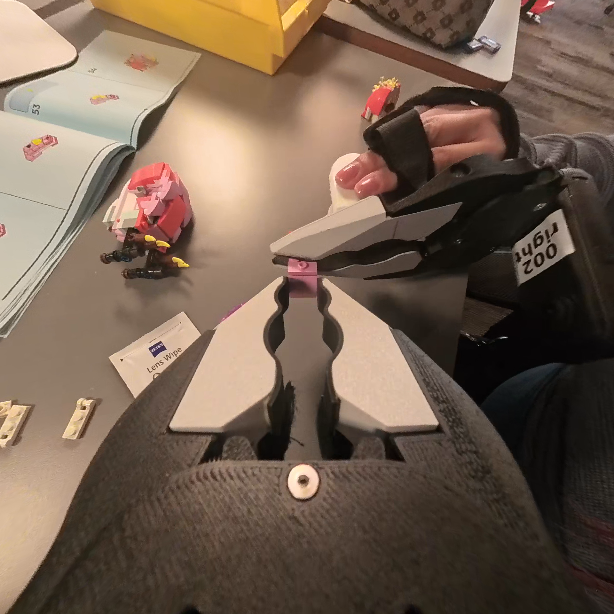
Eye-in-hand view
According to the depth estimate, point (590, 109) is 178.5 cm from the camera.
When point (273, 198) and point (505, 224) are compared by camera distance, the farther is point (273, 198).
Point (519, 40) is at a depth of 207.4 cm.
